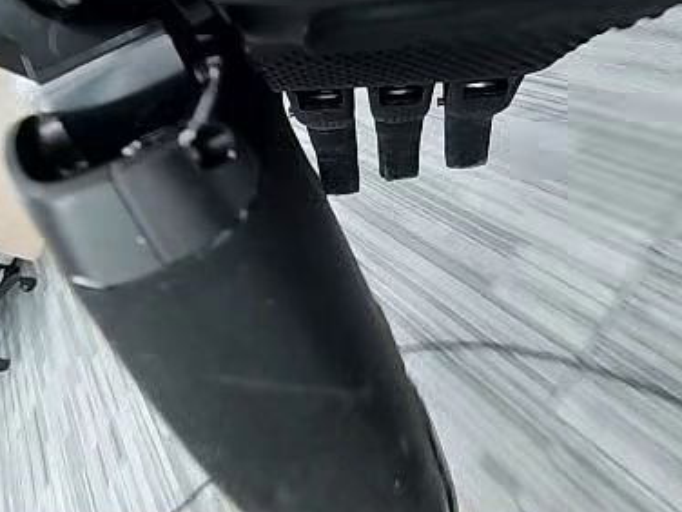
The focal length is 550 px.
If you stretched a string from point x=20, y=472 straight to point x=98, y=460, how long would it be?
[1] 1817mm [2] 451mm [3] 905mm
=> [2] 451mm
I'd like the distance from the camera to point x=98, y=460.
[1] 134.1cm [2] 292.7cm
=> [1] 134.1cm
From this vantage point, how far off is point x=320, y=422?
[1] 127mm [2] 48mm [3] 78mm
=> [3] 78mm
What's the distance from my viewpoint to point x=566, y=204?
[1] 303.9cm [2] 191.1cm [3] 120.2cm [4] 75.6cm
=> [4] 75.6cm
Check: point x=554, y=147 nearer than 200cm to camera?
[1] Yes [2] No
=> [1] Yes
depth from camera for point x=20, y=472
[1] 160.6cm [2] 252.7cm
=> [1] 160.6cm
